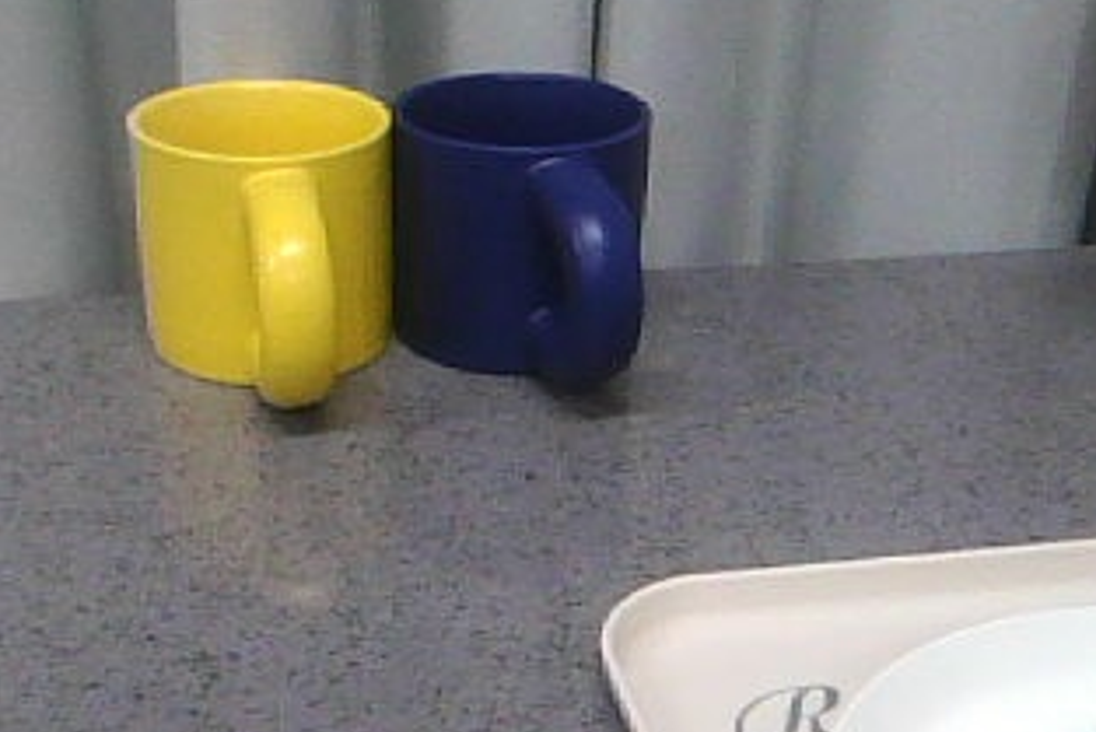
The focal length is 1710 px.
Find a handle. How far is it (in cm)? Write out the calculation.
Position in the image: (295, 313)
Opposite edges: (283, 169), (300, 403)
Size in pixels = sqrt((300 - 283)^2 + (403 - 169)^2) = 235 px
True size: about 7.3 cm
Distance = focal length * true size / size in pixels = 1710 * 7.3 / 235 = 53.1 cm
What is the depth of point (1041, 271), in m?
0.670
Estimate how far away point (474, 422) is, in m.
0.562
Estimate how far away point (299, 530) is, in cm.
50.0
